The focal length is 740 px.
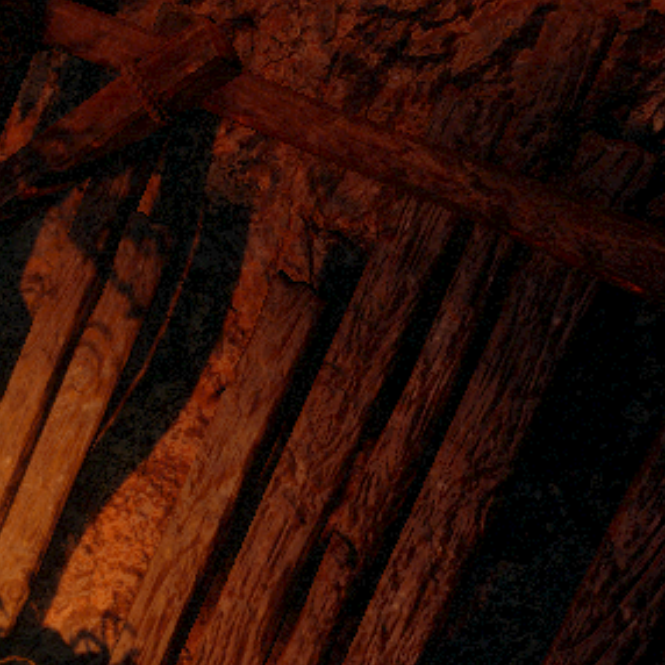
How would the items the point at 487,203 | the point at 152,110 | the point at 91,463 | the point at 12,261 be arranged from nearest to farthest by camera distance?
the point at 487,203, the point at 152,110, the point at 91,463, the point at 12,261

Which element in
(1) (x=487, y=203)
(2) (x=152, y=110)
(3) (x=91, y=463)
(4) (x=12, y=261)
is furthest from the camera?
(4) (x=12, y=261)

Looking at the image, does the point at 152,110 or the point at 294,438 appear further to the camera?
the point at 294,438

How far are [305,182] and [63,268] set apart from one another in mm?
1110

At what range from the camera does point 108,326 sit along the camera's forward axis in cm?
302

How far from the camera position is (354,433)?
2.65 m

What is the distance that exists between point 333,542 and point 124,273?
52.1 inches

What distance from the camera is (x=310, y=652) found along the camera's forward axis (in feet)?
8.94

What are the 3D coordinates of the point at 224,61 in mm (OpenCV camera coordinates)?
(-363, -908, 2373)

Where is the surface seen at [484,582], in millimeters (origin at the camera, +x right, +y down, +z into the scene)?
(538, 883, 2872)

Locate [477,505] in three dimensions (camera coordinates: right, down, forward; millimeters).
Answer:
(454, 535, 2500)

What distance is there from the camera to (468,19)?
2.75m

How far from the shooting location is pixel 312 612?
2720 mm

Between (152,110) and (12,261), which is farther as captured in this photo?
(12,261)

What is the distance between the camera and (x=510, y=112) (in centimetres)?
245

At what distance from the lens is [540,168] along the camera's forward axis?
2417 mm

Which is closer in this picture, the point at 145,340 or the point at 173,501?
the point at 173,501

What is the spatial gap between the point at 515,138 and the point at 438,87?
473 mm

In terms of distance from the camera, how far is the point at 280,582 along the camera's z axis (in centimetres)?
276

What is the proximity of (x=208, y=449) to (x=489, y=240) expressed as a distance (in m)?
1.29

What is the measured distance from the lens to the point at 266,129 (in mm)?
2465

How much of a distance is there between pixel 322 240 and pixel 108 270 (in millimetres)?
930

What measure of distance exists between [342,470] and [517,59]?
1614mm
